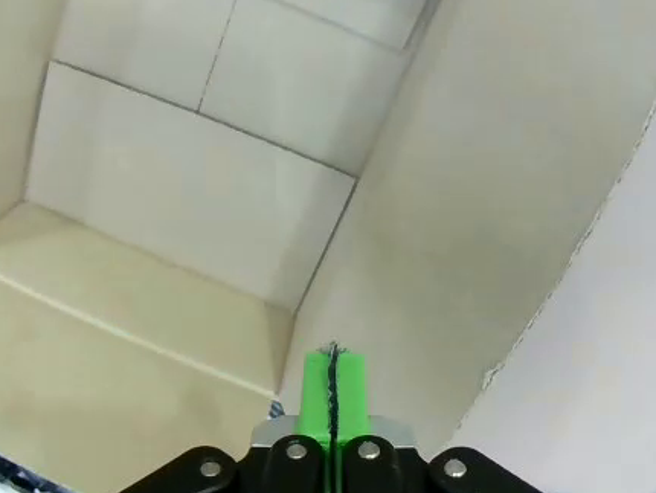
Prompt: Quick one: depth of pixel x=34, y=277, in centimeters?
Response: 34.7 cm

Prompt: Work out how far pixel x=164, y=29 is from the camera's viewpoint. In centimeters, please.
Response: 35.2 cm

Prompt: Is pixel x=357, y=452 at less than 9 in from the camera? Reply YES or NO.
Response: YES

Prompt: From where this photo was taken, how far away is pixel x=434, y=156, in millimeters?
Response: 247 mm

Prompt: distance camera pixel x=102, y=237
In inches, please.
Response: 16.4 in

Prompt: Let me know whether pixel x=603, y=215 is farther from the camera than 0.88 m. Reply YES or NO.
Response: NO

